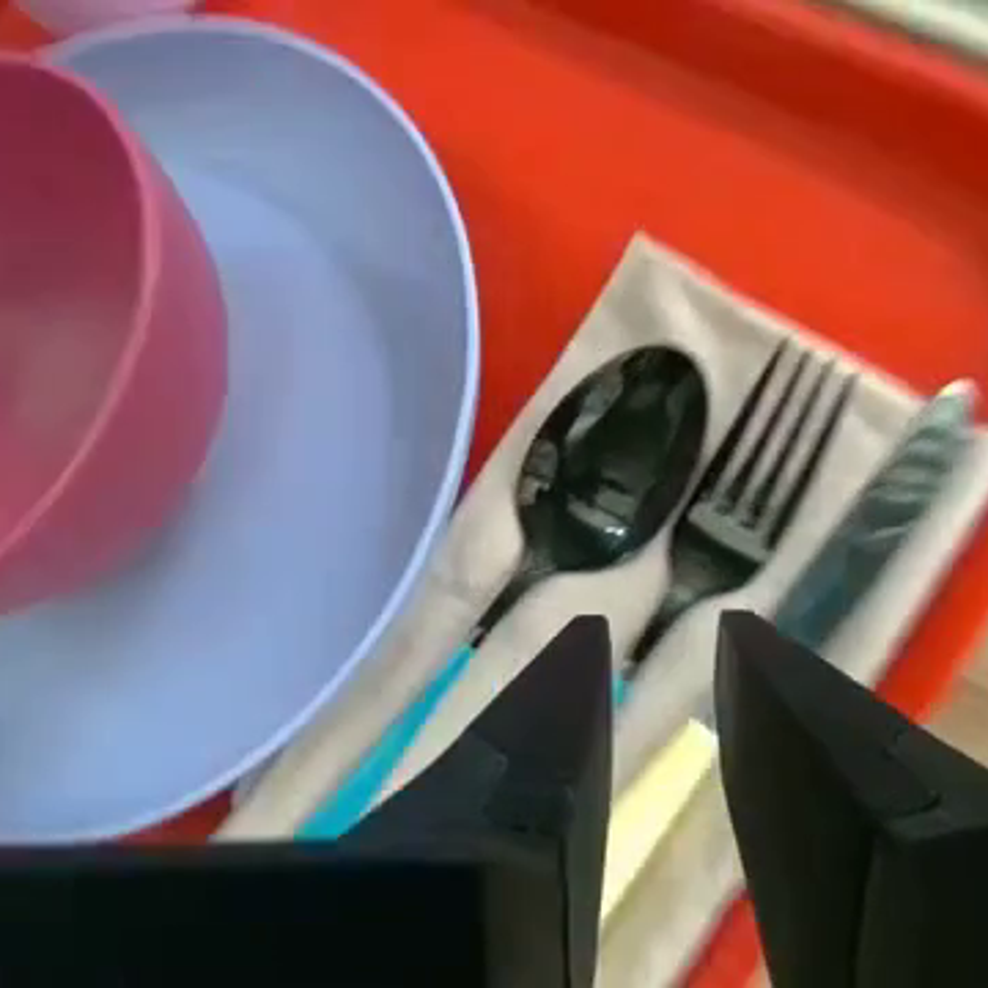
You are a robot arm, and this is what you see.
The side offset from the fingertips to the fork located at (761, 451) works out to 37 mm right.
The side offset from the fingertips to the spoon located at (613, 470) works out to 1 mm left.
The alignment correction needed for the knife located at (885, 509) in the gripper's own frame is 64 mm right and 22 mm down.
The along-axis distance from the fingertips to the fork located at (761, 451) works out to 122 mm.
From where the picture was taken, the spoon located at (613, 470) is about 223 mm away.
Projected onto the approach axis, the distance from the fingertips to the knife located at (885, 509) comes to 104 mm.
